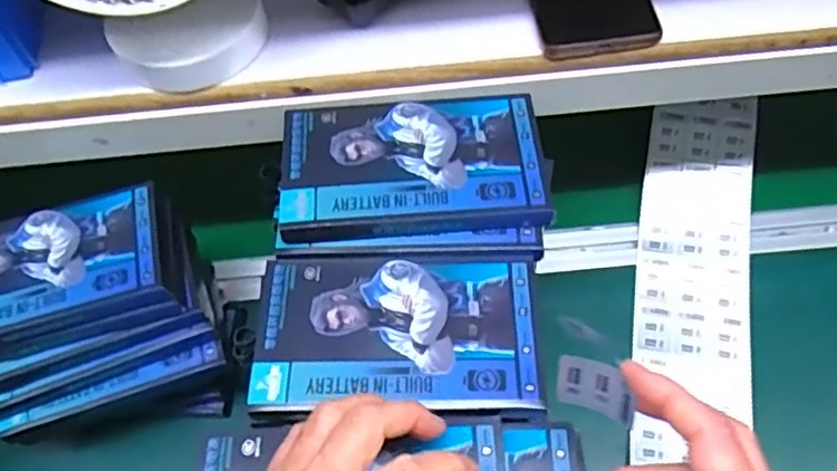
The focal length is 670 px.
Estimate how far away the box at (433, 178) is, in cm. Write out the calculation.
Endpoints: (279, 180), (542, 161)
Physical size: about 16.7 cm
Size in pixels = sqrt((542 - 279)^2 + (180 - 161)^2) = 264 px
Depth = focal length * physical size / size in pixels = 670 * 16.7 / 264 = 42.4 cm
